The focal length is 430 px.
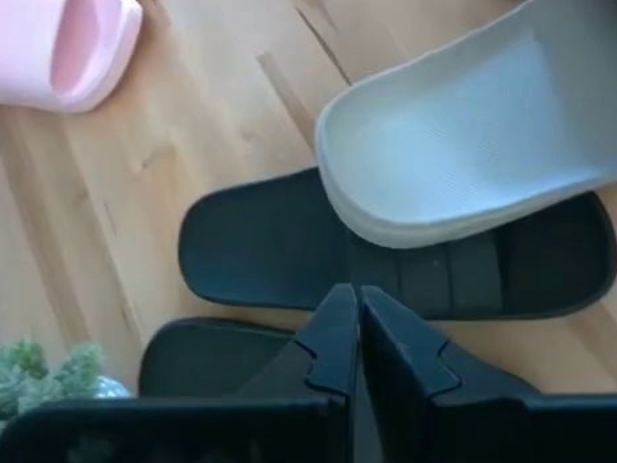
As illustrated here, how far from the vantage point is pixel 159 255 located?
1.068 ft

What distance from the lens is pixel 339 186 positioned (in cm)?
18.6

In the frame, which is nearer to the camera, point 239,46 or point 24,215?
point 239,46

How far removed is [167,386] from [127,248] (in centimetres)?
11.8

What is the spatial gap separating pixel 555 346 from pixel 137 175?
0.308 m

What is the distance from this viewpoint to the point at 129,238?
338mm

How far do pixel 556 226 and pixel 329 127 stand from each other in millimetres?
119

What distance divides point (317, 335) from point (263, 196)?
0.194 metres

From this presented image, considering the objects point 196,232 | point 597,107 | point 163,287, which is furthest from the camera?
point 163,287

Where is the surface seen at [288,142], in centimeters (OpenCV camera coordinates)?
(-1.3, -6.1, 29.8)

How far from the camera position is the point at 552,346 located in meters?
0.223

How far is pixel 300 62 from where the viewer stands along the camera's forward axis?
0.996 ft

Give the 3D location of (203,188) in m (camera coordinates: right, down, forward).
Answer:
(-0.076, -0.031, 0.319)

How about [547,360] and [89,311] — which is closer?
[547,360]

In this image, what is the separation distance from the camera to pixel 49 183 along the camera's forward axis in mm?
382

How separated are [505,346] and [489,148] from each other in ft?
0.375

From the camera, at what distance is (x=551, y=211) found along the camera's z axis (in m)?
0.205

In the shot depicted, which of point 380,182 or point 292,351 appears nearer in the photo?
point 292,351

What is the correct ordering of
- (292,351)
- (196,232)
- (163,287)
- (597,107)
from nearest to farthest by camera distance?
(292,351), (597,107), (196,232), (163,287)

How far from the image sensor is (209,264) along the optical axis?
0.885 feet

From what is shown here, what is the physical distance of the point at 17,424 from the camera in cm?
3.6

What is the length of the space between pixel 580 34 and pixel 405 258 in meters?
0.122

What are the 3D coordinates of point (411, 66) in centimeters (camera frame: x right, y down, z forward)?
(4.6, -7.4, 19.2)
